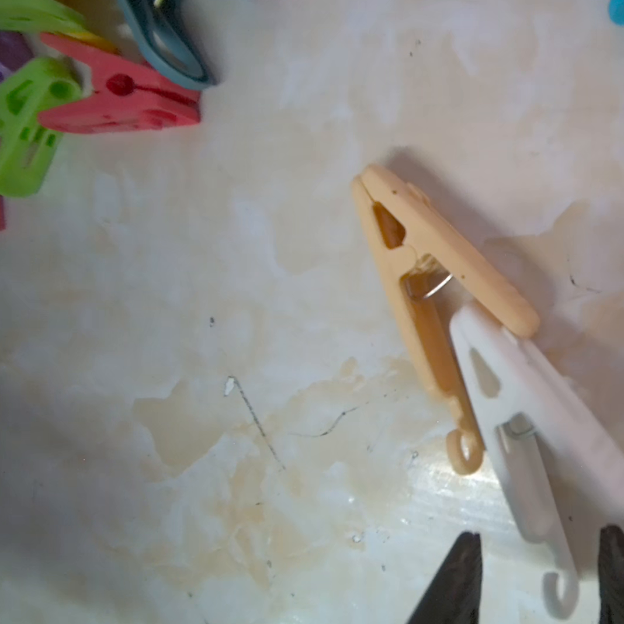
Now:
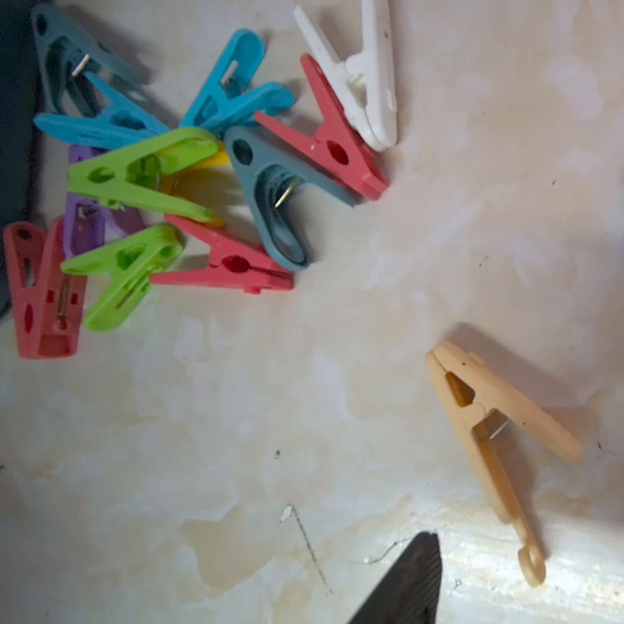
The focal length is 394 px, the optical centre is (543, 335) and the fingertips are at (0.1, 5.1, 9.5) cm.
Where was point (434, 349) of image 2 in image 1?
[361, 173]
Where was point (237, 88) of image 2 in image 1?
out of view
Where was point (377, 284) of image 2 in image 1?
[291, 101]
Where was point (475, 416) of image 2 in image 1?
[405, 262]
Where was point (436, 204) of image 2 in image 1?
out of view
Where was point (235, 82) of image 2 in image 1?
out of view
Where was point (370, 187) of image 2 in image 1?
out of view
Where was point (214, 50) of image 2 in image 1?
out of view
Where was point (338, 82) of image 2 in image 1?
out of view
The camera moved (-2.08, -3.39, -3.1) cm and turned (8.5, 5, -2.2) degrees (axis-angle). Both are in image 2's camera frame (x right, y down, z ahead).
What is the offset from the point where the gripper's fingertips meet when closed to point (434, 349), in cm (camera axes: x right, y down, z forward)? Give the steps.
Same point in image 1: (361, 173)
Lens distortion: small
With the camera's turn undone = (361, 173) rotated by (-8.5, -5, 2.2) degrees = (333, 225)
Parallax in y = 225 − 349 = -124 px
Pixels from centre = 225 − 335 = -110 px
Depth = (focal length × move down − pixels from centre × move ahead) ÷ parallax = (394 × (-3.39) − (-110) × (-3.1)) ÷ (-124) = (-1335.66 − 341) ÷ (-124) = -1676.66 ÷ (-124) = 13.5 cm
Right of the camera = (x − centre x) × depth ÷ focal length = (434 − 543) × 13.5 ÷ 394 = -3.7 cm
Down from the camera = (y − centre y) × depth ÷ focal length = (349 − 335) × 13.5 ÷ 394 = 0.5 cm
Offset = (right, down, depth) − fingertips = (-3.7, 0.5, 13.5) − (0.1, 5.1, 9.5) = (-3.8, -4.6, 4.0) cm
Would closing now pinch that exact spot? no
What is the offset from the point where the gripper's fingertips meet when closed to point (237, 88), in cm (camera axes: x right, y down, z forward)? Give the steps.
Same point in image 1: out of view, so can't triangulate
Depth by eye ≈ 16.0 cm
Right of the camera ≈ -12.5 cm
Down from the camera ≈ -9.4 cm
Offset = (right, down, depth) − fingertips = (-12.5, -9.4, 16.0) − (0.1, 5.1, 9.5) = (-12.6, -14.5, 6.5) cm
Would closing now pinch that exact spot? no
